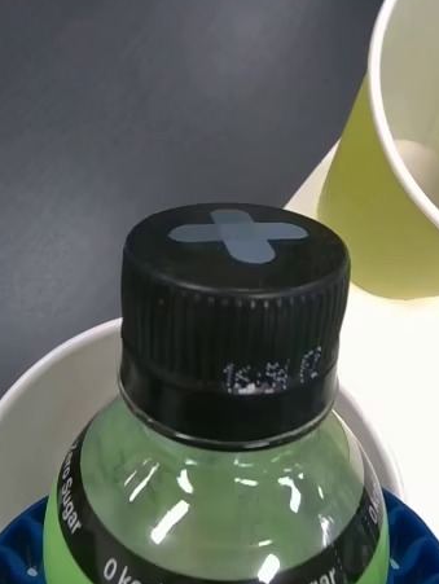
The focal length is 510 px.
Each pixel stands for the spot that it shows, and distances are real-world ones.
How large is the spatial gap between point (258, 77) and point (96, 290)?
0.698 m

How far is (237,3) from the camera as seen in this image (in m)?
1.389

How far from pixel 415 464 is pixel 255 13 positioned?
129.6 centimetres

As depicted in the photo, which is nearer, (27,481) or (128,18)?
(27,481)

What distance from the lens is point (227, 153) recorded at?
131.8 cm

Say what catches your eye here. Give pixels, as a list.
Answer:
- black cap (231, 315)

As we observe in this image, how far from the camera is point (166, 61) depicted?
135.0cm

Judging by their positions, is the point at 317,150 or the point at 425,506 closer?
the point at 425,506

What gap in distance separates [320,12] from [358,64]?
17.4 centimetres

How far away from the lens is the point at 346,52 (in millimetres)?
1388

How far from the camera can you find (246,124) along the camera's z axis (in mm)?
1334

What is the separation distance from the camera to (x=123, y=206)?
50.17 inches

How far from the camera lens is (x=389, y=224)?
30.9 cm

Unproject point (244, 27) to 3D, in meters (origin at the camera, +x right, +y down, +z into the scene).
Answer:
(0.065, -0.697, 1.379)

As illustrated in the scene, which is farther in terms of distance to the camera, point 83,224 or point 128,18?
point 128,18

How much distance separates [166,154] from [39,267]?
423 millimetres

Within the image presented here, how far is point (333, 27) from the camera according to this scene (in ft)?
4.578

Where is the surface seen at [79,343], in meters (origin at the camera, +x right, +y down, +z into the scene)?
(-0.065, 0.024, 0.234)
